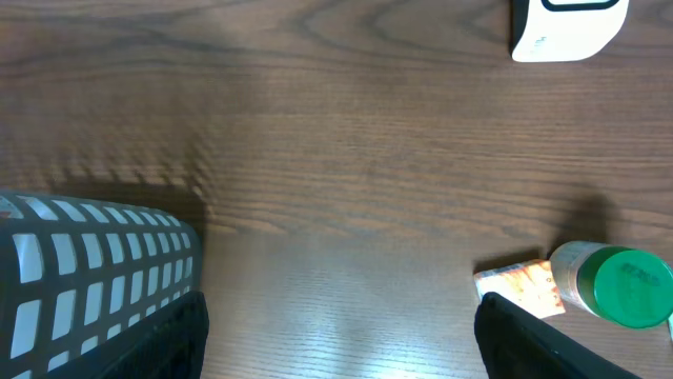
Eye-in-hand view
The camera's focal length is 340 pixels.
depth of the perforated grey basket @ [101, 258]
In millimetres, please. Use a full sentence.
In this image, the depth of the perforated grey basket is roughly 226 mm.

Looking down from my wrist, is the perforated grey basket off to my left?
yep

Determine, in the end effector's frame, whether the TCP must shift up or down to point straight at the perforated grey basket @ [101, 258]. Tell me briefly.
The gripper should go down.

